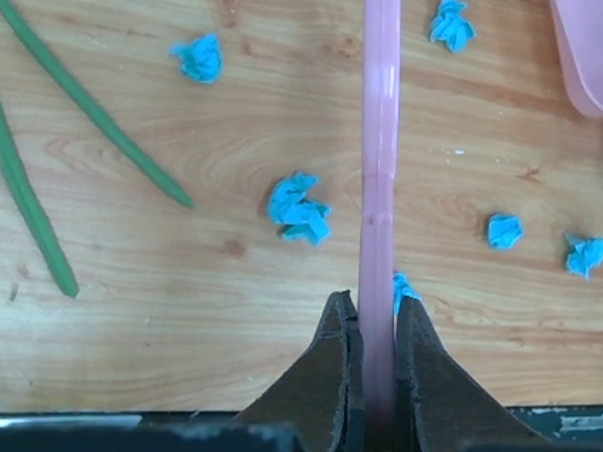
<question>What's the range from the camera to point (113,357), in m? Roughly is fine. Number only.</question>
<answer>0.42</answer>
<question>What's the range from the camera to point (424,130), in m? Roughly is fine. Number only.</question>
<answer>0.49</answer>
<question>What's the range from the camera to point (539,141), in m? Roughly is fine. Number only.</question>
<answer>0.52</answer>
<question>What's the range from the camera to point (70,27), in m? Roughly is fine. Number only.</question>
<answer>0.41</answer>
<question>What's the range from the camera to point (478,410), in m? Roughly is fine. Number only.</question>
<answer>0.08</answer>
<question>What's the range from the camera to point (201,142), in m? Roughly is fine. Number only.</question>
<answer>0.44</answer>
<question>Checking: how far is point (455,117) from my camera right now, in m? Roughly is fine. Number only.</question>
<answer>0.49</answer>
